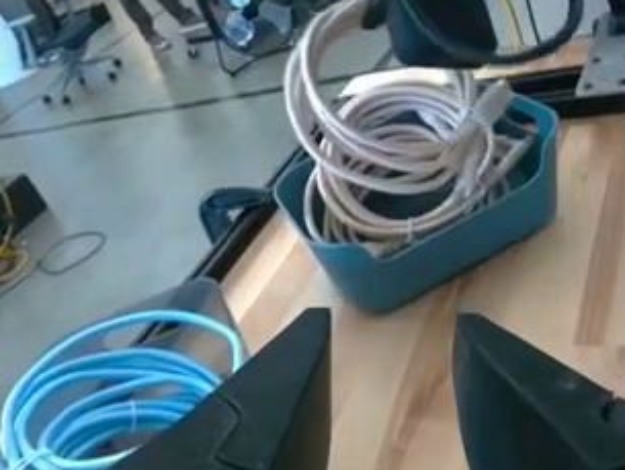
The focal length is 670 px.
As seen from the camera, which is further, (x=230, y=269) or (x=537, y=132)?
(x=230, y=269)

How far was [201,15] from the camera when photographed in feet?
13.707

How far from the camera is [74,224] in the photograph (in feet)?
10.142

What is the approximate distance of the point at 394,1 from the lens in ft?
1.182

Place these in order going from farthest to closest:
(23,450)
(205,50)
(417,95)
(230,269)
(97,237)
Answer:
(205,50) > (97,237) > (230,269) > (417,95) > (23,450)

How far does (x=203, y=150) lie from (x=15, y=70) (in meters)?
2.398

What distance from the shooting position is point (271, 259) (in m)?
0.597

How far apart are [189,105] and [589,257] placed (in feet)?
11.900

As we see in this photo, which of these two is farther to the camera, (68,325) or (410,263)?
(68,325)

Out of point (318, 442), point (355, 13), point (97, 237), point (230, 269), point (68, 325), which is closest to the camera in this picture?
point (318, 442)

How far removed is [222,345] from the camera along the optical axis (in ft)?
1.527

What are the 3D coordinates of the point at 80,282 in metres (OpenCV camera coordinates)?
(-0.901, 0.183, 2.613)

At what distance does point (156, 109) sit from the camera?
402.7 cm

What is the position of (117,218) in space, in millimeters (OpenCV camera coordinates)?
(-864, -74, 2974)

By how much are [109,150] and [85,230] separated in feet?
2.943

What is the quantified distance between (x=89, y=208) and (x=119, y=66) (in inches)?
85.97

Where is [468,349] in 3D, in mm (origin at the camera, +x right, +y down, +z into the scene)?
(22, 16, 95)

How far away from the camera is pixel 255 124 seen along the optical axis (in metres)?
3.276

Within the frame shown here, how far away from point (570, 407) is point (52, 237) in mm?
3236

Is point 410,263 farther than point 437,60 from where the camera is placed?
Yes

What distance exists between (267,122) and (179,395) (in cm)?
286.8

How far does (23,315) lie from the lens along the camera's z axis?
8.405ft

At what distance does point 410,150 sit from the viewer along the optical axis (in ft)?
1.529
